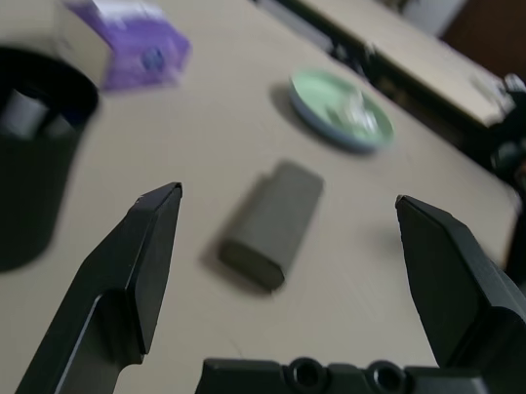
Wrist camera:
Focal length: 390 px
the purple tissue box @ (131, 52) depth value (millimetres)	410
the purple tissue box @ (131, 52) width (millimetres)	87
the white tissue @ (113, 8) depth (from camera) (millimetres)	412
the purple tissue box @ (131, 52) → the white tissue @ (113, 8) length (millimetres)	52
